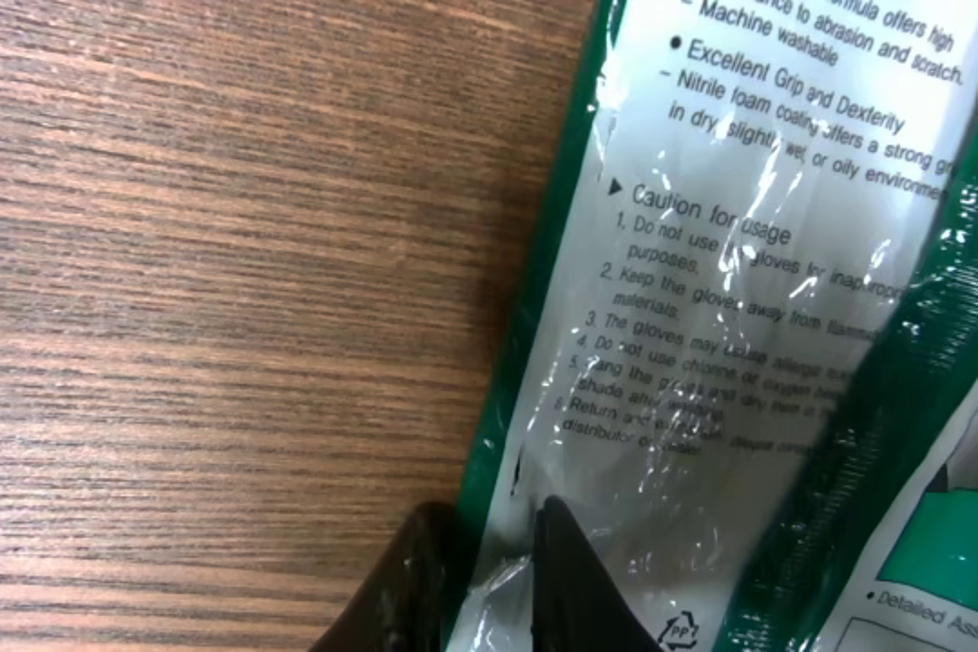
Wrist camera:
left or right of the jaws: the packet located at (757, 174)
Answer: It's right for the packet located at (757, 174).
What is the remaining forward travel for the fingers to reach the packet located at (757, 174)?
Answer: About 0.6 in, forward only.
